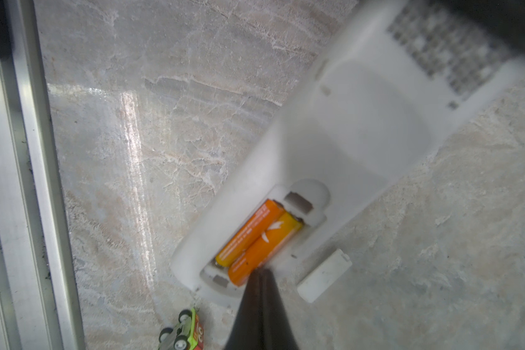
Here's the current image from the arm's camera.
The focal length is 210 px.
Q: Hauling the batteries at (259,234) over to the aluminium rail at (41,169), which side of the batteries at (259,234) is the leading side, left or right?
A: left
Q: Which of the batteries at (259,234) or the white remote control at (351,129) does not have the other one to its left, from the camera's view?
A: the batteries
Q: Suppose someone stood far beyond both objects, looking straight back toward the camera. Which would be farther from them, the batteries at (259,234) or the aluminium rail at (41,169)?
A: the batteries
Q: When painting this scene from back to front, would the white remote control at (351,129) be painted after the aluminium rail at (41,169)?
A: yes
